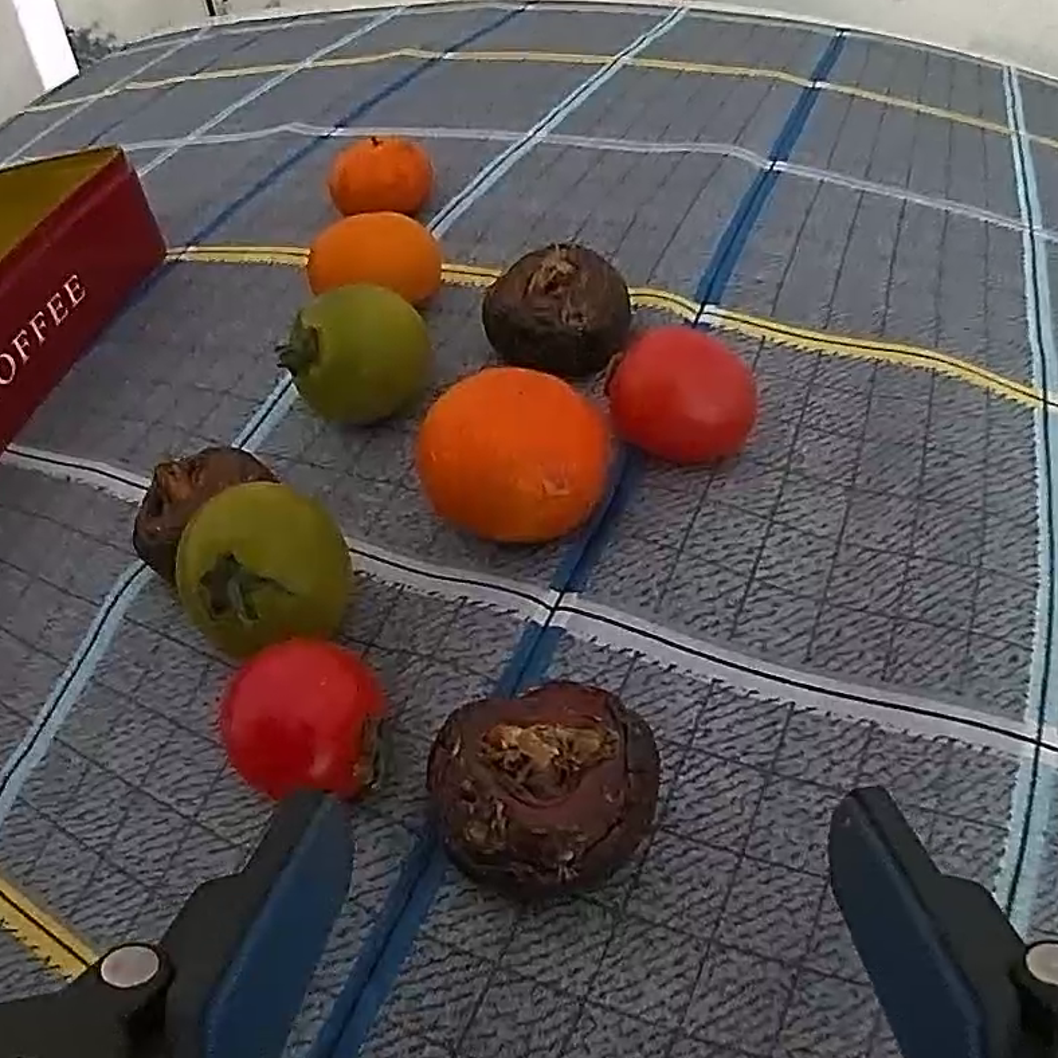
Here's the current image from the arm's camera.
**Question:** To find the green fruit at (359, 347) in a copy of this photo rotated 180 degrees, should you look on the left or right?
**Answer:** right

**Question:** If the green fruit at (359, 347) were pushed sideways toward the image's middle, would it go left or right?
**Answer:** right

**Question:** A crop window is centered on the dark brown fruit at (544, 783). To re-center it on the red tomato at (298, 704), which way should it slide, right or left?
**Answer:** left

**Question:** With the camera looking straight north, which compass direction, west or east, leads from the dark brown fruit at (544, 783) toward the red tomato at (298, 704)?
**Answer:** west

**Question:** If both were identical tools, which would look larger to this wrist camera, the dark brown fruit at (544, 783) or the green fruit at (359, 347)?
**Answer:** the dark brown fruit

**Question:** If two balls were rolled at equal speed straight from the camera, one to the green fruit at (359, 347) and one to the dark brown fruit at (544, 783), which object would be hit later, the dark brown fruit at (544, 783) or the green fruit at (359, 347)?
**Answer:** the green fruit

